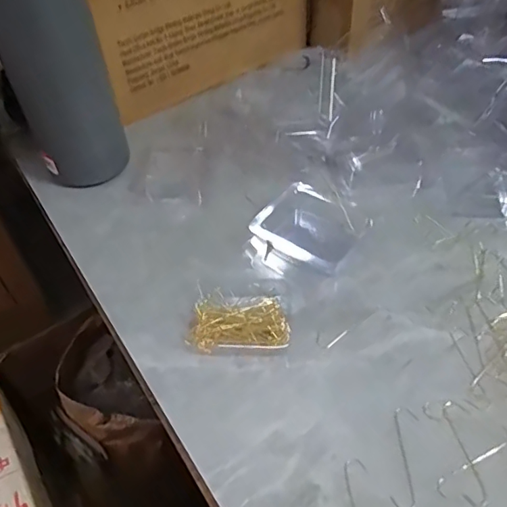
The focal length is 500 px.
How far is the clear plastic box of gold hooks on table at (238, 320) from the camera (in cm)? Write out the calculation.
Edges: (189, 328), (290, 328)
Real span ≈ 7.5 cm
Apparent span = 290 − 189 = 101 px
Depth = focal length × real span ÷ apparent span = 500 × 7.5 ÷ 101 = 37.1 cm
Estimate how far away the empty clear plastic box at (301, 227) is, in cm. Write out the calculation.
Edges: (266, 205), (342, 259)
Real span ≈ 8.0 cm
Apparent span = √((342 − 266)² + (259 − 205)²) = 93 px
Depth = focal length × real span ÷ apparent span = 500 × 8.0 ÷ 93 = 43.0 cm
